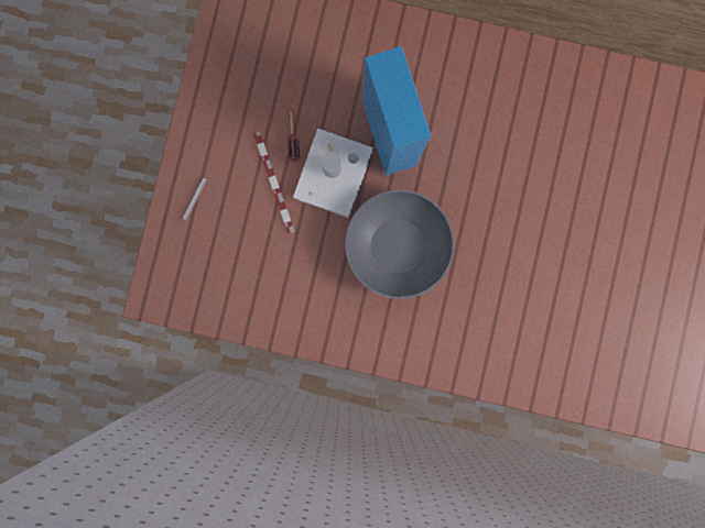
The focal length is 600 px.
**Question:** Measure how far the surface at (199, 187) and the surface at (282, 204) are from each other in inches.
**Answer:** 5.4 inches.

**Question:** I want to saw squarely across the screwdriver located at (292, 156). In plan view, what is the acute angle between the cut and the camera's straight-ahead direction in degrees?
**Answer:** 86°.

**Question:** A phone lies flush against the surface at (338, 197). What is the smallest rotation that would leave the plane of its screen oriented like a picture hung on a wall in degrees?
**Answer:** 90°.

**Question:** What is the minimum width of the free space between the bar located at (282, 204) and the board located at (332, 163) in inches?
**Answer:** 0.6 inches.

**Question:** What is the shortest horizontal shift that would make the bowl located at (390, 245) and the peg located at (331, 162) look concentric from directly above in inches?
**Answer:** 6.5 inches.

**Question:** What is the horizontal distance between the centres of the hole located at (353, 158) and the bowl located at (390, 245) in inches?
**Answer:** 6.3 inches.

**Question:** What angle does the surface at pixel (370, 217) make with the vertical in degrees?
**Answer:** 48°.

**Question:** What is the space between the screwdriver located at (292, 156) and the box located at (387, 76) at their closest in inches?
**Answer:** 4.5 inches.

